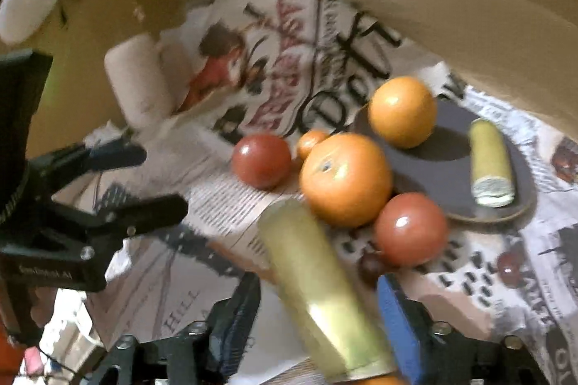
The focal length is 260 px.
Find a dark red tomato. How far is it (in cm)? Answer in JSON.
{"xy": [261, 157], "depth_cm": 18.7}
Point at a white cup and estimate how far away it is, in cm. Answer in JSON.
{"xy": [136, 77], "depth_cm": 25.2}
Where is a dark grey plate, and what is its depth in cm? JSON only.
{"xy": [434, 169], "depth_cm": 21.4}
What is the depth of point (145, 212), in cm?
11.1
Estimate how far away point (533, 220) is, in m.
0.18
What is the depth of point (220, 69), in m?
0.31
